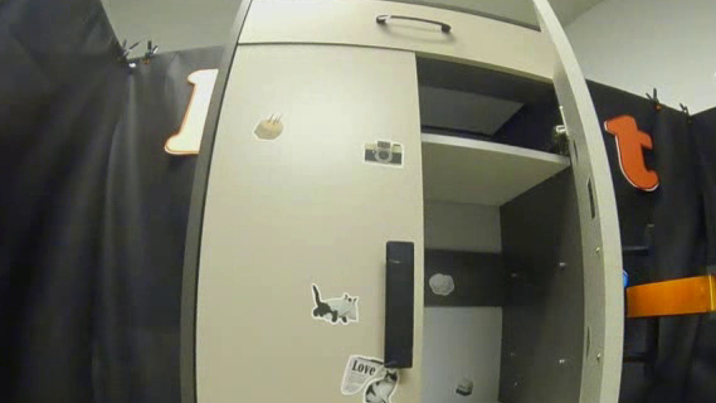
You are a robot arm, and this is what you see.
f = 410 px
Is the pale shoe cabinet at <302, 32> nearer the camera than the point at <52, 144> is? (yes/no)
Yes
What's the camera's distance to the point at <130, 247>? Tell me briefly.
Depth: 819 millimeters.
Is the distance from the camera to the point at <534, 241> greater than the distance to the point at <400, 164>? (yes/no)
Yes
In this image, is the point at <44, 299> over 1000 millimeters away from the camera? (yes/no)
No
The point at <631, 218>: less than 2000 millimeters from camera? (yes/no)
Yes
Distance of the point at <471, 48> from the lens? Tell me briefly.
I'd say 566 millimeters.
